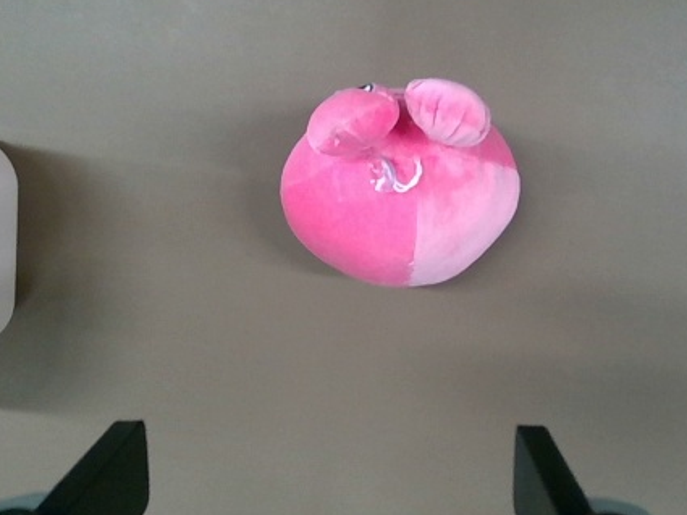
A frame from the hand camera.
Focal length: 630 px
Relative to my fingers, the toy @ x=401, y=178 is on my right.
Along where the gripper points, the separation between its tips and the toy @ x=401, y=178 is 26.0 centimetres.
